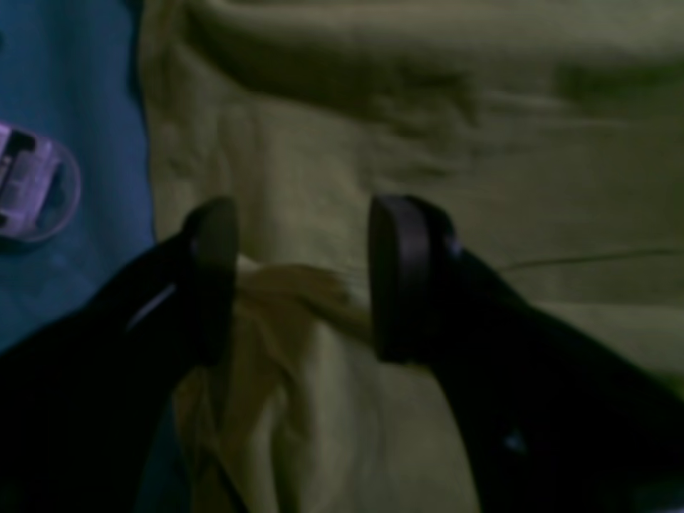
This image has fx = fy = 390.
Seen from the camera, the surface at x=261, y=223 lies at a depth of 171 mm.
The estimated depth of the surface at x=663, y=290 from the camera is 158 mm.
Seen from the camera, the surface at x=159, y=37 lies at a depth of 181 mm.
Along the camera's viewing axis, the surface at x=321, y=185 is 171 mm out.
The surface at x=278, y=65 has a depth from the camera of 176 mm.
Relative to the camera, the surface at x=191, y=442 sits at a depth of 156 mm.
